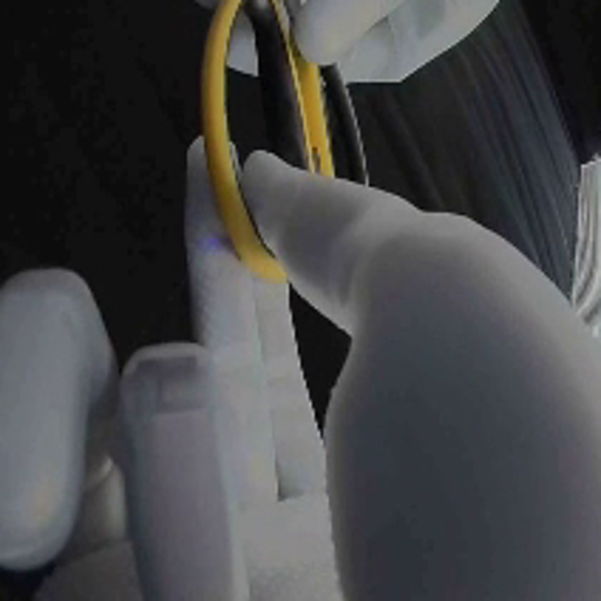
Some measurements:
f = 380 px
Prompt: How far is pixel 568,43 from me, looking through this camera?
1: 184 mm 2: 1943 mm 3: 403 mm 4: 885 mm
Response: 2

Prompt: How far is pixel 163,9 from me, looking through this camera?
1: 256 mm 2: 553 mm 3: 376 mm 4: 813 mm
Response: 2

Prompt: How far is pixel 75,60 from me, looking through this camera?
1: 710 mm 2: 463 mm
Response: 2

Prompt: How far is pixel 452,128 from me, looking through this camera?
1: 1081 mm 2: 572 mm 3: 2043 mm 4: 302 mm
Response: 1

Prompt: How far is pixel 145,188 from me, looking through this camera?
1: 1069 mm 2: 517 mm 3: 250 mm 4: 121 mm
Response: 2

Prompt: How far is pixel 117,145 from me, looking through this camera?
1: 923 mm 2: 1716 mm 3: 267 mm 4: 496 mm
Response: 4

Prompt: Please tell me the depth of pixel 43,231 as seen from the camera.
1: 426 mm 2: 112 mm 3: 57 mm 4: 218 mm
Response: 1

